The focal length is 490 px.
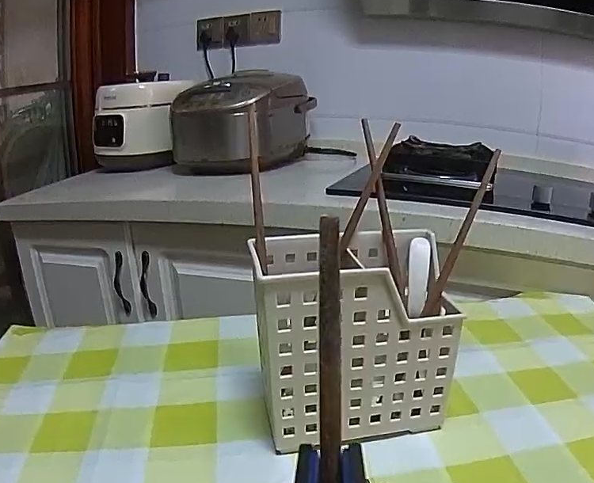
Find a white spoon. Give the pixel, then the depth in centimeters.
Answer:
[418, 279], 38.1 centimeters

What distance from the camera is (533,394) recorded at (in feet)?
1.346

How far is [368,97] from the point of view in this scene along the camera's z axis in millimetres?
1242

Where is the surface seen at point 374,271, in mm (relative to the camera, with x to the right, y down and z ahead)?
(49, 18, 309)

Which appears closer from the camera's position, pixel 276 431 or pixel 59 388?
pixel 276 431

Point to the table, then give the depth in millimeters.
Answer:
(56, 454), 347 millimeters

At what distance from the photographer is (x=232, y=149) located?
976mm

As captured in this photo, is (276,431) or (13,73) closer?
(276,431)

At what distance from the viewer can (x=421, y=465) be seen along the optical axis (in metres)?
0.330

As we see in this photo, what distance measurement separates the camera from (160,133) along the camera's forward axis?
45.15 inches

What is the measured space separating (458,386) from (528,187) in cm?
59.7

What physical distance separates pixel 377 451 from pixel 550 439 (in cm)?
15.3

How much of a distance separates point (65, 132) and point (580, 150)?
58.29 inches

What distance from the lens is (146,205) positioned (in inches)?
33.08

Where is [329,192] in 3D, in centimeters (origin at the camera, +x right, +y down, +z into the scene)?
(5.2, -8.1, 79.1)

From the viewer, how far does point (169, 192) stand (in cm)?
88.4

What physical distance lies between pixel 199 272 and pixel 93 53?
3.186 ft

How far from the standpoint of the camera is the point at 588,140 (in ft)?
3.479

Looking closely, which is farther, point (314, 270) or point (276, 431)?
point (314, 270)
